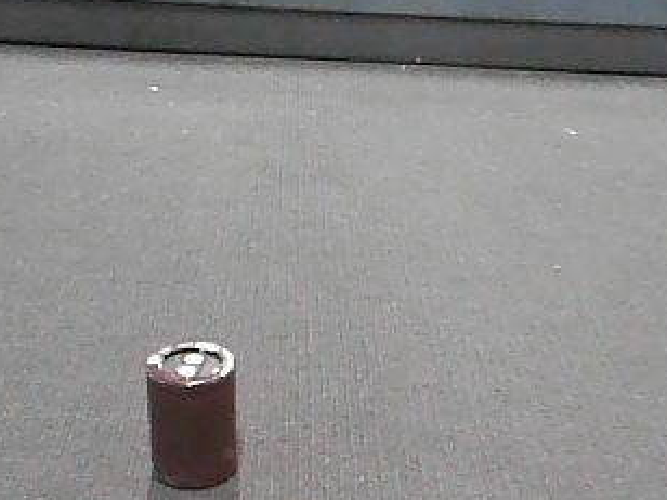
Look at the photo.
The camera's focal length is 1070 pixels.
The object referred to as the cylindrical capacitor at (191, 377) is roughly 51 millimeters long.
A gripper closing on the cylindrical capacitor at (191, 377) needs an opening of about 29 millimeters.
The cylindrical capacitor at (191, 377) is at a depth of 361 millimeters.
